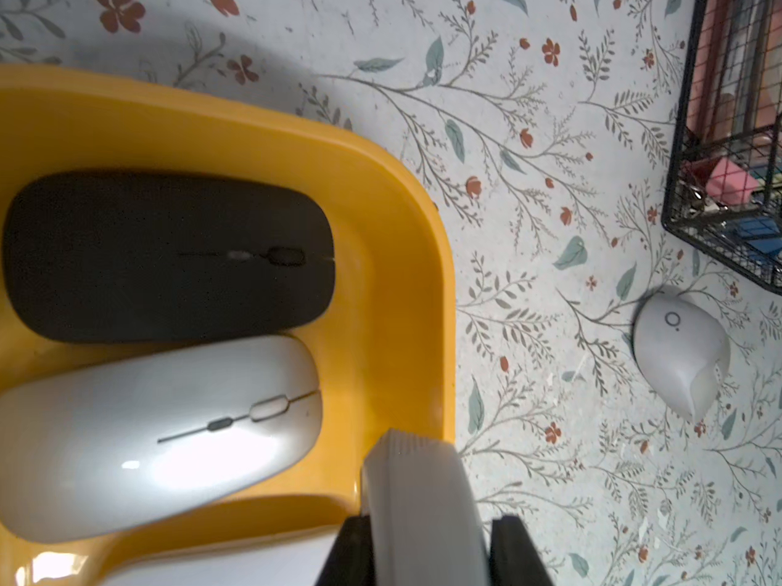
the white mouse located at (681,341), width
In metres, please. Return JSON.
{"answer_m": 0.073}

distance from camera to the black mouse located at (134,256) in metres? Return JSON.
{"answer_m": 0.144}

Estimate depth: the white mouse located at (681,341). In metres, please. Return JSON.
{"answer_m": 0.301}

